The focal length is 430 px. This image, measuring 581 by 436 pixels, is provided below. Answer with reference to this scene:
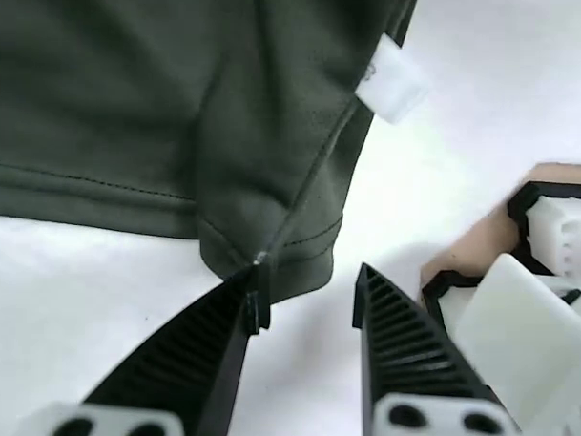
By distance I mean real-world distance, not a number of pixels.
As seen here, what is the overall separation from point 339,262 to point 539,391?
3.35 inches

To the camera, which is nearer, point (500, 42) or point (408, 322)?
point (408, 322)

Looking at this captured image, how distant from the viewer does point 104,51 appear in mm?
131

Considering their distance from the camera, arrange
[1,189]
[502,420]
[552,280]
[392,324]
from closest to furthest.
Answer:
[502,420] → [392,324] → [1,189] → [552,280]

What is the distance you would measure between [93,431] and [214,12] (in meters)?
0.115

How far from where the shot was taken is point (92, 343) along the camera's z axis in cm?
17.9

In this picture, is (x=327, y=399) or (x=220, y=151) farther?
(x=327, y=399)

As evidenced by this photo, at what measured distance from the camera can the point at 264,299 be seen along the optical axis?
5.05 inches

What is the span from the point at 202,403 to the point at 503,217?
16.2 cm

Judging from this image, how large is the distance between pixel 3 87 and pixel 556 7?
0.186 meters

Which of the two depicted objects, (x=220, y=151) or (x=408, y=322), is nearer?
(x=408, y=322)

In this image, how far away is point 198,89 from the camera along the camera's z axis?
14.2 cm

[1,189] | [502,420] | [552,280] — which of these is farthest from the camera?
[552,280]

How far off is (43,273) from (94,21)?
92mm

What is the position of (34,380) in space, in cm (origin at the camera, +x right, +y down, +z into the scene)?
(-10.8, 6.9, 18.2)

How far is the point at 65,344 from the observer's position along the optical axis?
177 millimetres

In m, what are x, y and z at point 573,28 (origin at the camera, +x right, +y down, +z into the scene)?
(0.104, -0.070, 0.157)

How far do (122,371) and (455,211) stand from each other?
0.481ft

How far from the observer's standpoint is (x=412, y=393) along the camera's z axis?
8.1 centimetres

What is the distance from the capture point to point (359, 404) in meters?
0.228

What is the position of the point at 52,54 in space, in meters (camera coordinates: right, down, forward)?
(-0.071, -0.049, 0.129)

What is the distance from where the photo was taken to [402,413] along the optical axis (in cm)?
7.6

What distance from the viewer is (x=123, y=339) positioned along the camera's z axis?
181mm
